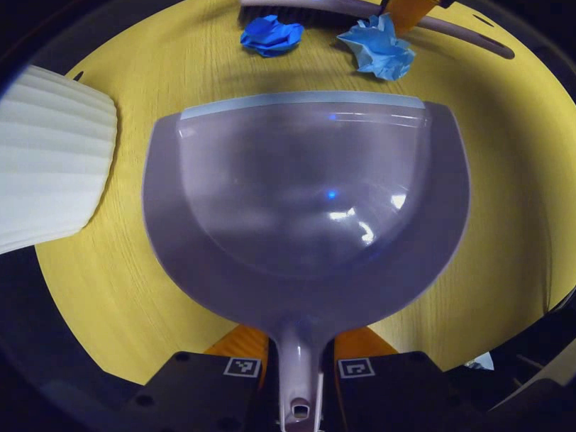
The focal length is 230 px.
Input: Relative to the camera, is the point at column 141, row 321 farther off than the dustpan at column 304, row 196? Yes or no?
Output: Yes
